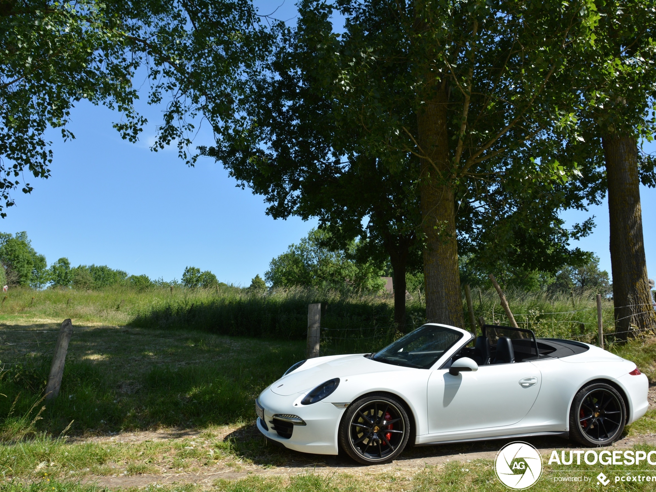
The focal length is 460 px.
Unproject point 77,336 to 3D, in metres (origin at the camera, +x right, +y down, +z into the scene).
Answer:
(-7.33, 2.66, 13.24)

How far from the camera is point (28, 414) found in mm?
5908

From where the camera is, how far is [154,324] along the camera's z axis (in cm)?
1756

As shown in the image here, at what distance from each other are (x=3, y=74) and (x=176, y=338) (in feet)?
26.4

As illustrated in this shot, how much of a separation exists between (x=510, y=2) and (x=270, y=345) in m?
10.2

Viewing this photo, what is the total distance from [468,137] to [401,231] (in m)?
2.20

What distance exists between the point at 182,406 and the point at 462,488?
422 centimetres

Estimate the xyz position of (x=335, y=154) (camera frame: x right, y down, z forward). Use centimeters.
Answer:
(21, -257, 1292)

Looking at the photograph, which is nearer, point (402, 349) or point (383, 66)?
point (402, 349)

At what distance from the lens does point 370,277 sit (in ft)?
179

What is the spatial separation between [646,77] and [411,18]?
4.57 metres

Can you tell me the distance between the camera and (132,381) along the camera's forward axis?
25.0 feet

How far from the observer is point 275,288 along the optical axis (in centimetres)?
1880

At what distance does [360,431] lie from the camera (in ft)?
15.5

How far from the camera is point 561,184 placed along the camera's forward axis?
751cm

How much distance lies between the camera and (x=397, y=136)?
311 inches

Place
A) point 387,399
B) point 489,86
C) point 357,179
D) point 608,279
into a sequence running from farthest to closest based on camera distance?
point 608,279, point 357,179, point 489,86, point 387,399

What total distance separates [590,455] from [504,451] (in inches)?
34.2

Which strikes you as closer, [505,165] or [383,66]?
[505,165]

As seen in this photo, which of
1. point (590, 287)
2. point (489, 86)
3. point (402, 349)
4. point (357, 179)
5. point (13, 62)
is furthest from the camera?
point (590, 287)

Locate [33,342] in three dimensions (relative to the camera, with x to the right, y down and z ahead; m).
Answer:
(-7.43, 2.45, 11.42)

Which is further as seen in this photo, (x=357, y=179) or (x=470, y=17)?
(x=357, y=179)

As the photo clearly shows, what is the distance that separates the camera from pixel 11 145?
32.7 ft
